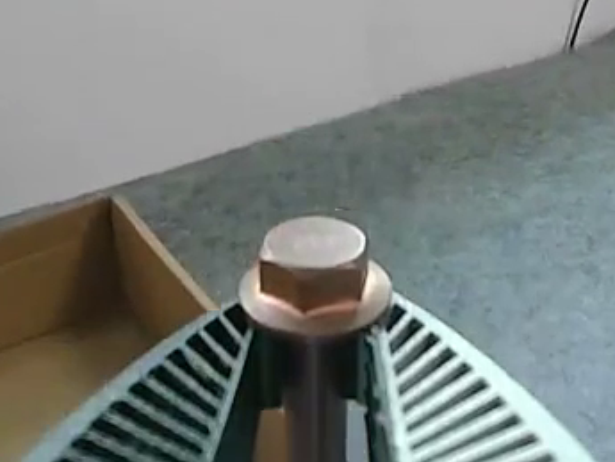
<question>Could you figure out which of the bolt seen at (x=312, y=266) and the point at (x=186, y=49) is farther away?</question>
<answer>The point at (x=186, y=49) is farther.</answer>
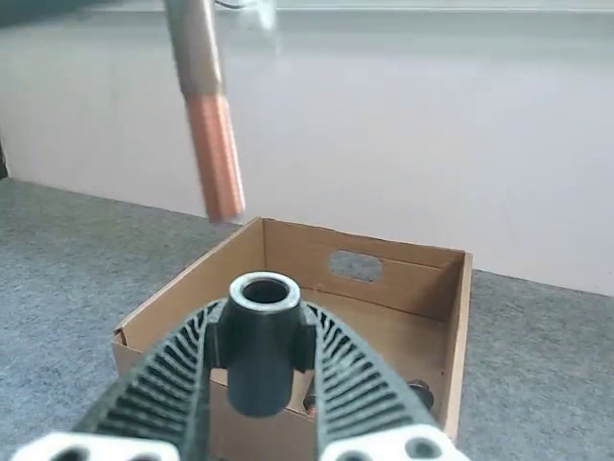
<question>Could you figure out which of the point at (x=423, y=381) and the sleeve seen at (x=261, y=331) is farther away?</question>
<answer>The point at (x=423, y=381) is farther.</answer>
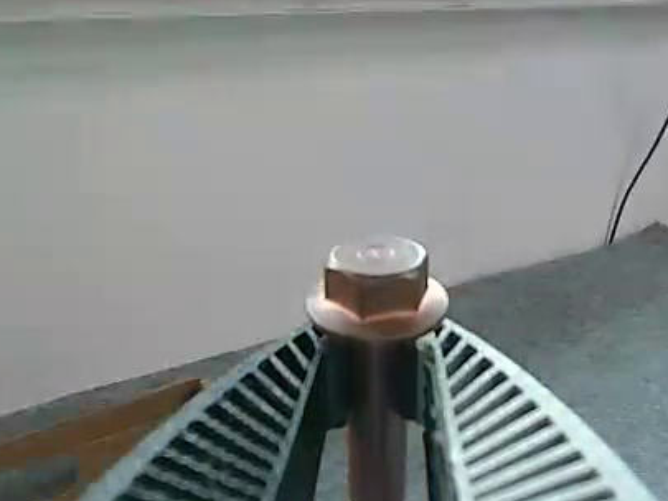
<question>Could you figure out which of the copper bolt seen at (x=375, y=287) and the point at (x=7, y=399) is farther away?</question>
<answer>The point at (x=7, y=399) is farther.</answer>
